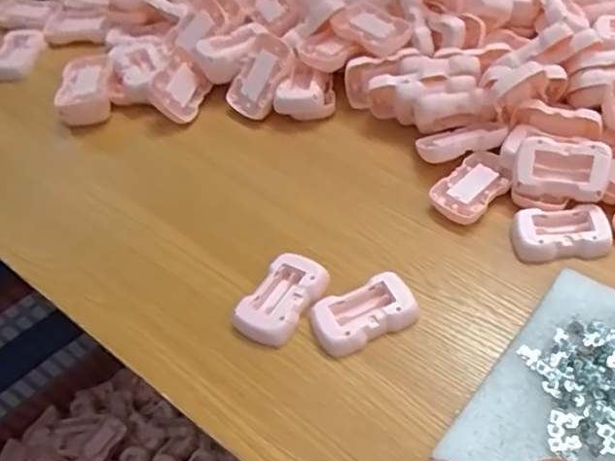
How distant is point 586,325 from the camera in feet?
1.381

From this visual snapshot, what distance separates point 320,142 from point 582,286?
318 mm

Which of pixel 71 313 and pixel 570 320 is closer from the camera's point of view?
pixel 570 320

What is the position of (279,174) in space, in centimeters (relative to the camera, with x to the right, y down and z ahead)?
(-2.3, -5.2, 62.0)

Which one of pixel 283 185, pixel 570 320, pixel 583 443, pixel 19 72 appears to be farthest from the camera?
pixel 19 72

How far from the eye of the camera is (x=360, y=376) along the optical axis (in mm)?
442

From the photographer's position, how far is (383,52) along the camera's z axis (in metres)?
0.639

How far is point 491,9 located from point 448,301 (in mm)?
358

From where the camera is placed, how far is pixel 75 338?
3.805 ft

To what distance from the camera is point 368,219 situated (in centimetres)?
55.8

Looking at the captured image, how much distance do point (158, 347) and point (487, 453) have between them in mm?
287

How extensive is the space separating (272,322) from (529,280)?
22.4cm

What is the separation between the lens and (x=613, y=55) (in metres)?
0.558

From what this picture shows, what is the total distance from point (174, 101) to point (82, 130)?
0.120 metres

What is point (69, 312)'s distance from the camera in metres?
0.539

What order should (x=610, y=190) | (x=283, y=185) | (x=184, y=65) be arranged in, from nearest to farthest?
(x=610, y=190) < (x=283, y=185) < (x=184, y=65)

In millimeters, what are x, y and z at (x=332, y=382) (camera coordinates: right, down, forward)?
(21, 122, 443)

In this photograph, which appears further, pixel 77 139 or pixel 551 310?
pixel 77 139

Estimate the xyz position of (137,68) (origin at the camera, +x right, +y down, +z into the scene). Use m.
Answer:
(-0.182, -0.173, 0.735)

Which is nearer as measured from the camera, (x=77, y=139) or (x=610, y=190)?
(x=610, y=190)

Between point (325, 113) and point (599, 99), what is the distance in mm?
286

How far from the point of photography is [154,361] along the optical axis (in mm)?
485

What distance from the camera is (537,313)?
0.440 metres
